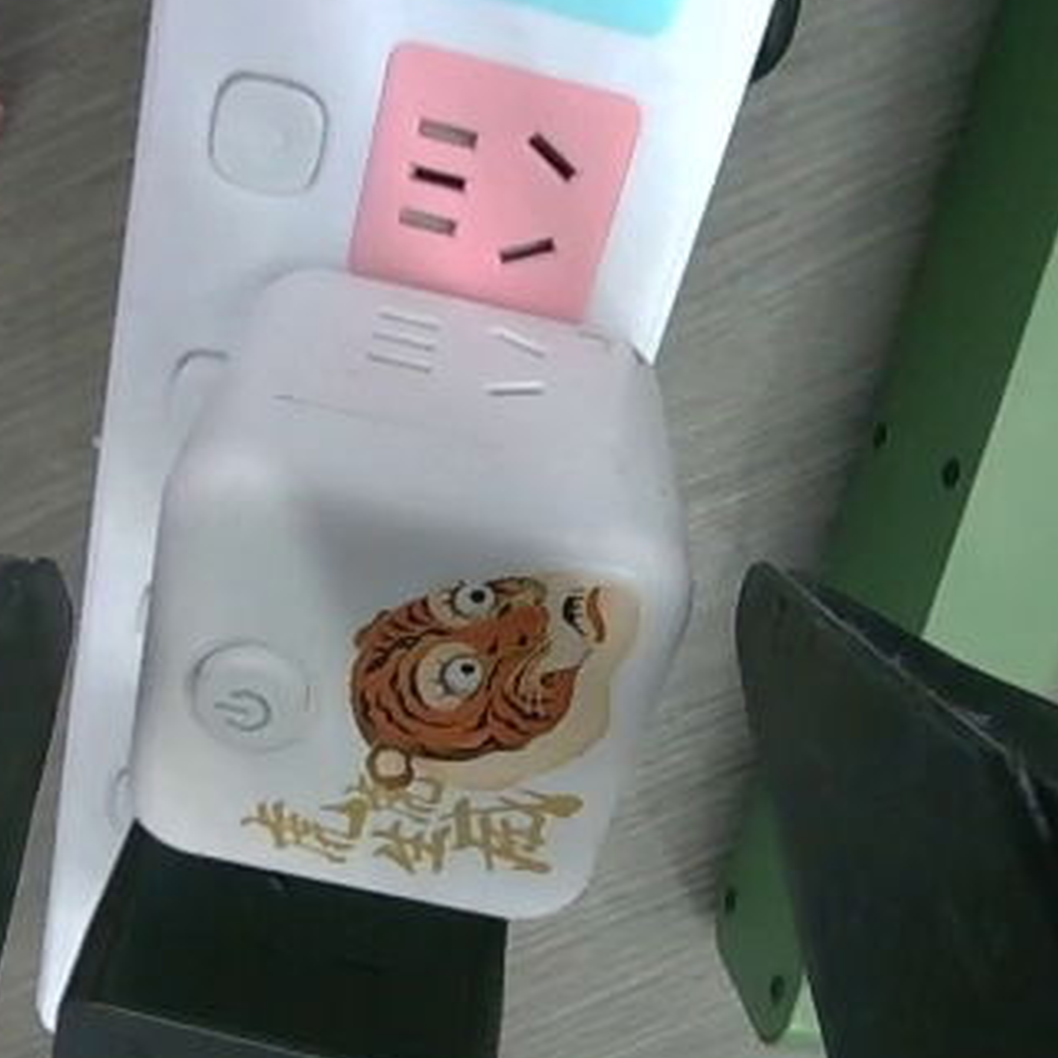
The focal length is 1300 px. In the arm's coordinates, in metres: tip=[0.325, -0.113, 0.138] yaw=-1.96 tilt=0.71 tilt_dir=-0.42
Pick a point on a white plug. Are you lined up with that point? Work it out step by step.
White plug: at (420, 601)
Spot straight below the gripper: (399, 587)
Gap right in the image ≈ 0.002 m
Gap up in the image ≈ 0.004 m
Image right, in the arm's axes = (cos(yaw), sin(yaw)) = (cos(-1.96), sin(-1.96)) = (-0.379, -0.925)
Image up, in the arm's axes = (-sin(yaw), cos(yaw)) = (0.925, -0.379)
Move = gap right · image right + gap up · image up = 0.002 · (-0.379, -0.925) + 0.004 · (0.925, -0.379) = (0.003, -0.003) m
Goal = tip + move = (0.325, -0.113) + (0.003, -0.003) = (0.328, -0.116) m
Distance to move = √(0.003² + (-0.003)²) = 0.004 m
Lined up (within 0.02 m)? 0.004 < 0.02, so yes
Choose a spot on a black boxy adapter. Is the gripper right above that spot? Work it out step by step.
Black boxy adapter: at (275, 1046)
Spot straight below the gripper: (399, 587)
Gap right in the image ≈ -0.015 m
Gap up in the image ≈ -0.059 m
Image right, in the arm's axes = (cos(yaw), sin(yaw)) = (cos(-1.96), sin(-1.96)) = (-0.379, -0.925)
Image up, in the arm's axes = (-sin(yaw), cos(yaw)) = (0.925, -0.379)
Move = gap right · image right + gap up · image up = -0.015 · (-0.379, -0.925) + (-0.059) · (0.925, -0.379) = (-0.049, 0.036) m
Goal = tip + move = (0.325, -0.113) + (-0.049, 0.036) = (0.276, -0.077) m
Distance to move = √((-0.049)² + 0.036²) = 0.061 m
Lined up (within 0.02 m)? 0.061 ≥ 0.02, so no
